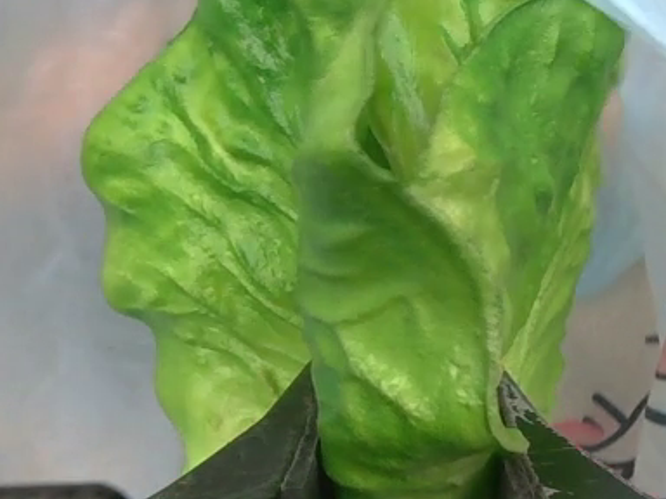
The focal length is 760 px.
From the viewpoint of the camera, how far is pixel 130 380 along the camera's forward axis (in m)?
0.351

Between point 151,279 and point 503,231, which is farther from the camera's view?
point 151,279

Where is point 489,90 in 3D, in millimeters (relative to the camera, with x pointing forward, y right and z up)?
(104, 22, 22)

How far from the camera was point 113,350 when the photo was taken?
0.353 meters

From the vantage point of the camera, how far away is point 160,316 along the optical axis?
15.6 centimetres

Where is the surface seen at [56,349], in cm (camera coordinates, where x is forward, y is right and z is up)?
(35.2, -12.2, -4.5)

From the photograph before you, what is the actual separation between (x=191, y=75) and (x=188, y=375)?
0.059 m

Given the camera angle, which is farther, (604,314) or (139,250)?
(604,314)

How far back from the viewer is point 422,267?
0.088 m

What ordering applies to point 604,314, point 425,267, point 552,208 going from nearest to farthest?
point 425,267, point 552,208, point 604,314

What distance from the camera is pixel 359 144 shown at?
0.091 metres

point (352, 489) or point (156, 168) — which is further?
point (156, 168)

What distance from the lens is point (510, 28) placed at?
0.107m

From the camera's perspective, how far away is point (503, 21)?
0.106m

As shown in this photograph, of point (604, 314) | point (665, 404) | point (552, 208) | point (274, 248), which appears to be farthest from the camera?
point (604, 314)

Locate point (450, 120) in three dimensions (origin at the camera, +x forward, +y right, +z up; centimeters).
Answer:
(9.8, 1.6, 1.7)

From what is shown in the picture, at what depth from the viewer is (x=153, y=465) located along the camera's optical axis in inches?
13.50

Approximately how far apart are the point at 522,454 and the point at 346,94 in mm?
50

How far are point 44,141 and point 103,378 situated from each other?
109 mm

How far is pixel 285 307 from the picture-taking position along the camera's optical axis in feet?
0.483

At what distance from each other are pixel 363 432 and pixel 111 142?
88mm
